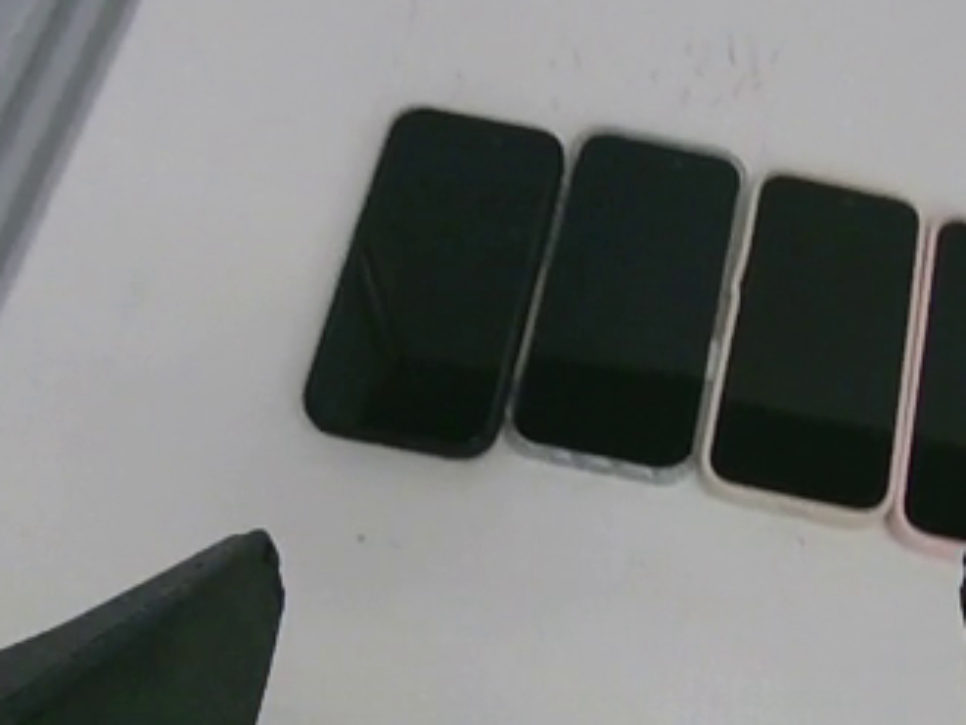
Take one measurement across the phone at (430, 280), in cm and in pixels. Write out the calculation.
Physical size: about 7.4 cm
Edge pixels: (346, 260), (528, 305)
Size in pixels = sqrt((528 - 346)^2 + (305 - 260)^2) = 187 px
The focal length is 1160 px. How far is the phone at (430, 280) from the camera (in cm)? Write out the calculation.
Depth = focal length * physical size / size in pixels = 1160 * 7.4 / 187 = 45.9 cm
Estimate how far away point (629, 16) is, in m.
0.528
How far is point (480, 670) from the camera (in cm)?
40.8
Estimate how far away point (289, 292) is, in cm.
45.8
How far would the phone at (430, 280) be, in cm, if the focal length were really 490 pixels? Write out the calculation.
Depth = focal length * physical size / size in pixels = 490 * 7.4 / 187 = 19.4 cm
